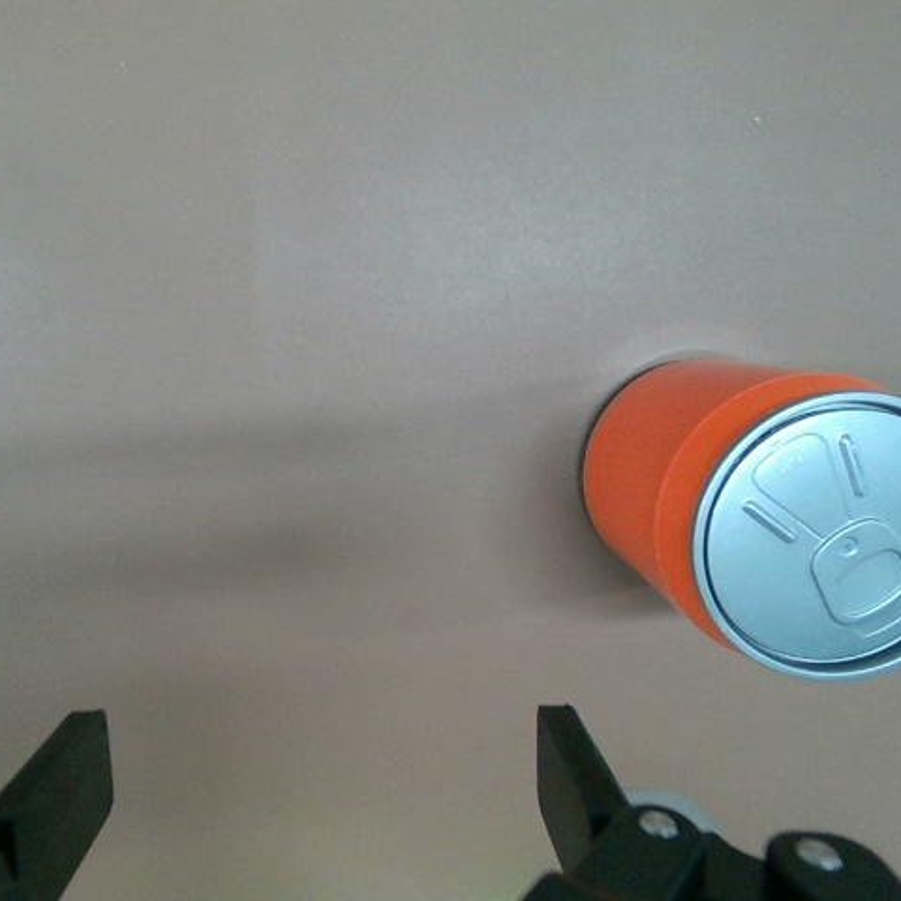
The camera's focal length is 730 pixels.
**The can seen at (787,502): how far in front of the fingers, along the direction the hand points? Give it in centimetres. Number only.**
23.0

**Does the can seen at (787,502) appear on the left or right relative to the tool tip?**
right

